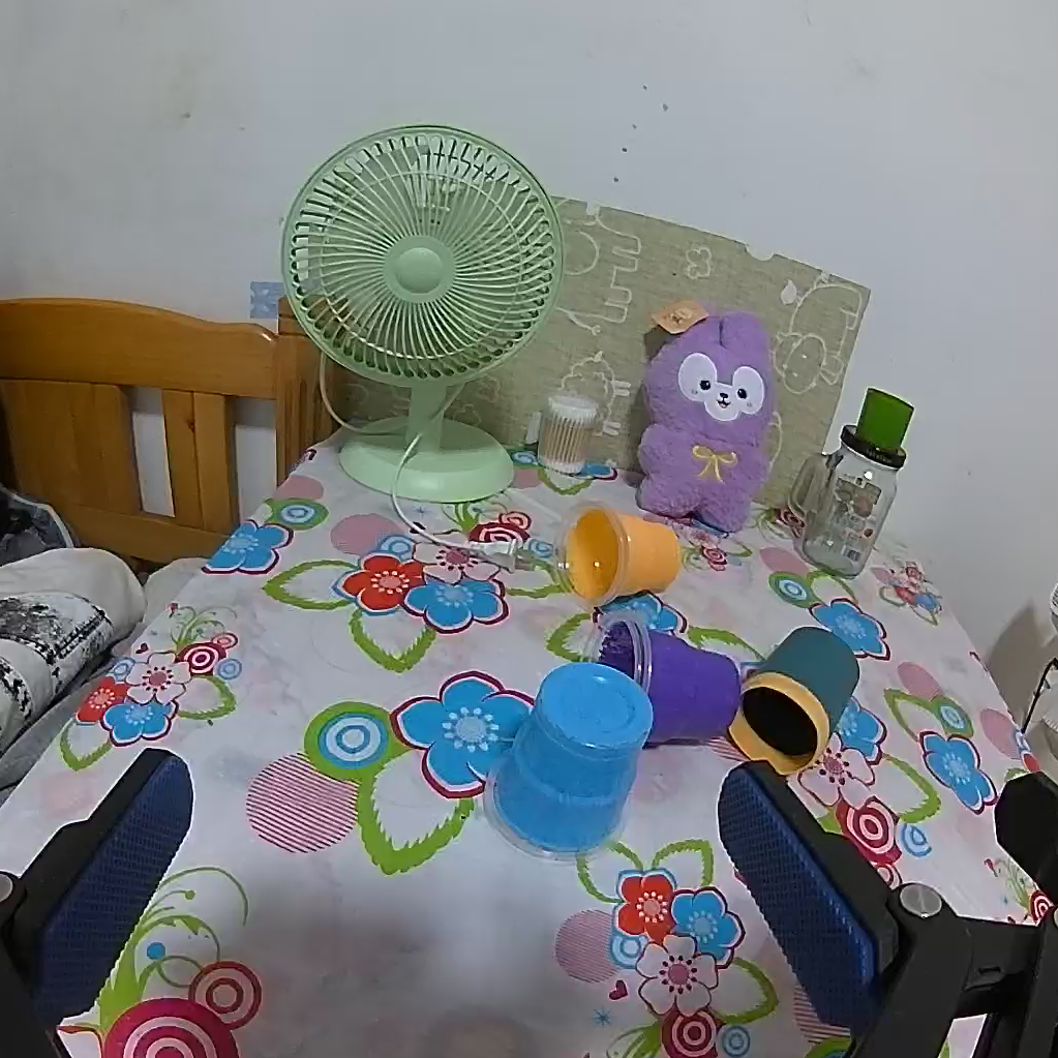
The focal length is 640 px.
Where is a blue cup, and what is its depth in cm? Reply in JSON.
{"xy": [562, 782], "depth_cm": 26.5}
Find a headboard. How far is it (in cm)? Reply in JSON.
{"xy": [68, 362], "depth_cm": 70.4}
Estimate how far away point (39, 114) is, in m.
0.550
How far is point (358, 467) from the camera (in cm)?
60.0
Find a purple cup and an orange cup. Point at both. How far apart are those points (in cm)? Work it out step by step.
Purple cup: pixel (694, 689), depth ≈ 31.9 cm
Orange cup: pixel (613, 553), depth ≈ 45.2 cm
Difference in the image plane ≈ 7.7 cm
Depth difference = 45.2 − 31.9 = 13.3 cm
Total distance = √(difference in the image plane² + depth difference²) = √(7.7² + 13.3²) = 15.4 cm
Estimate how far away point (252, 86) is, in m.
0.530
